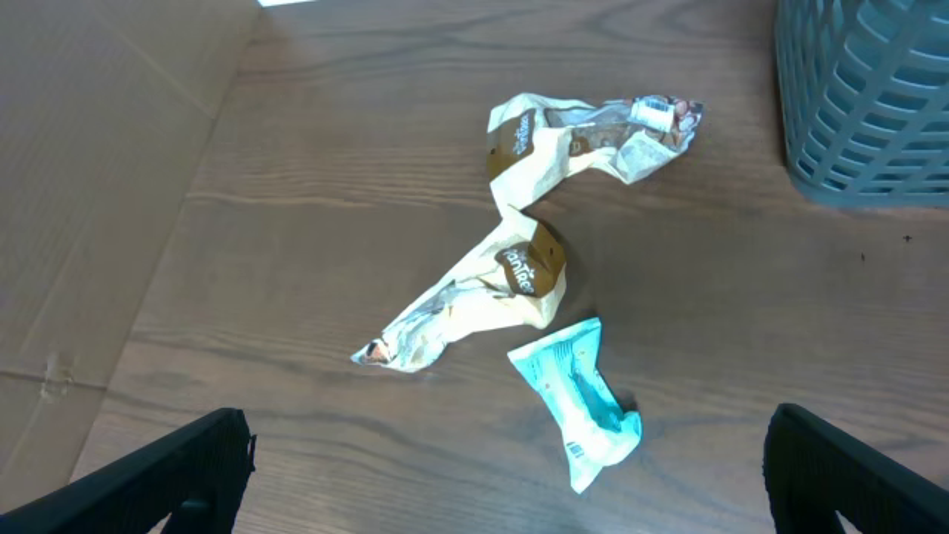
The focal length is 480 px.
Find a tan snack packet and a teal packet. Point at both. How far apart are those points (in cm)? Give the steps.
Tan snack packet: at (555, 138), depth ≈ 46.4 cm
Teal packet: at (555, 362), depth ≈ 39.5 cm
Offset across the image ≈ 20.2 cm
Depth offset = 46.4 − 39.5 = 6.9 cm
Total distance = √(offset across the image² + depth offset²) = √(20.2² + 6.9²) = 21.3 cm
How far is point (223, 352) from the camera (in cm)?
54.2
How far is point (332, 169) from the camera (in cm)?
59.5
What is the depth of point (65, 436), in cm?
52.8
